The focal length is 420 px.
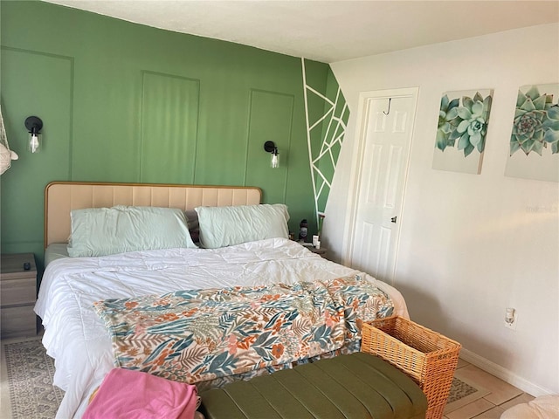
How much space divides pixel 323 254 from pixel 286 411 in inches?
103

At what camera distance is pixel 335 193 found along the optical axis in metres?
4.48

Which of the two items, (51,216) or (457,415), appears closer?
(457,415)

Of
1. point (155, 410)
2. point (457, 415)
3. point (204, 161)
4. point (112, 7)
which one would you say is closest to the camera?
point (155, 410)

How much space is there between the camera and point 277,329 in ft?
7.20

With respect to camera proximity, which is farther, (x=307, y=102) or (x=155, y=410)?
(x=307, y=102)

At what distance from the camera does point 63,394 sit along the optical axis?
93.5 inches

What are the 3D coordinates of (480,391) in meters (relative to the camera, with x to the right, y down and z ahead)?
(1.34, 1.21, 2.81)

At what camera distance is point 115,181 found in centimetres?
355

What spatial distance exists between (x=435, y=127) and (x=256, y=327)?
7.46ft

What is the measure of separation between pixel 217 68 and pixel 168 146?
2.77 ft

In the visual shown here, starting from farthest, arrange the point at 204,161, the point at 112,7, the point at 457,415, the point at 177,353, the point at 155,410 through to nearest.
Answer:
1. the point at 204,161
2. the point at 112,7
3. the point at 457,415
4. the point at 177,353
5. the point at 155,410

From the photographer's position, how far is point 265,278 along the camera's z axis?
2.86 metres

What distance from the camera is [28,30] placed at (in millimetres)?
3059

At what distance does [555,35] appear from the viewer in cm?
268

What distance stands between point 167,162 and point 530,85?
285 cm

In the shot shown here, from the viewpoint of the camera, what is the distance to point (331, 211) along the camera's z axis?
14.9 feet

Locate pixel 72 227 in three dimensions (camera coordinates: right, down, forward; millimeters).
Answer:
(-1507, 131, 3094)

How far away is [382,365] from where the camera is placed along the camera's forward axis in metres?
2.21

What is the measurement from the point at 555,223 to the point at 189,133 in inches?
115

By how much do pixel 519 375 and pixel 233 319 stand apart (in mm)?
2104

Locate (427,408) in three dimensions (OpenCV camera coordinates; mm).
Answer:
(733, 983, 2098)
